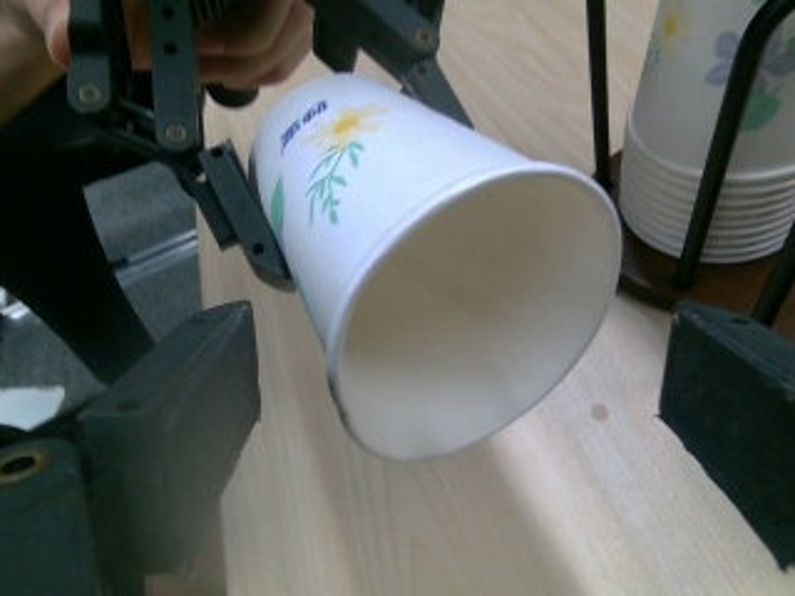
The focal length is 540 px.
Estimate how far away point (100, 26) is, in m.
0.131
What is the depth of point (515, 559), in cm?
17.7
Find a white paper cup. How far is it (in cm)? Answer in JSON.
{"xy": [381, 192], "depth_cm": 9.0}
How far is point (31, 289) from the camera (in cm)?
39.6
